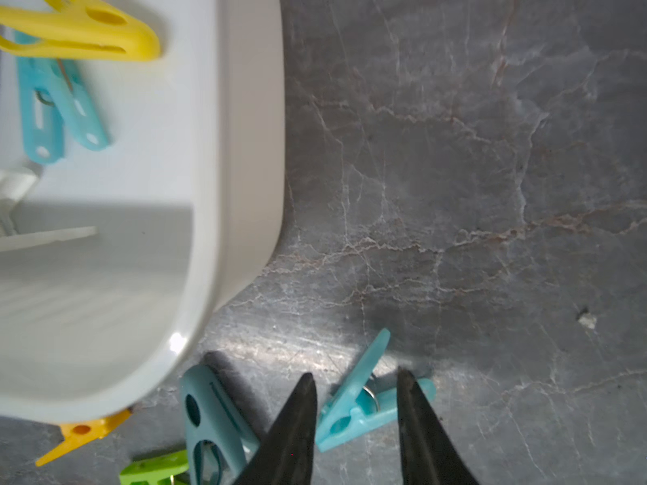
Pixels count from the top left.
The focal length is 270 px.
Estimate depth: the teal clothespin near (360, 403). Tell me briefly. Looks like 117 mm.
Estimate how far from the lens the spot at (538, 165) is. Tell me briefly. It's about 97 mm away.
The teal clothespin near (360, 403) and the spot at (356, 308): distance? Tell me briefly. 37 mm or so.
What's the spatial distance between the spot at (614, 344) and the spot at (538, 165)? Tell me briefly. It's about 73 mm.
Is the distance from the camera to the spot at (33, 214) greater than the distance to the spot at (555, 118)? yes
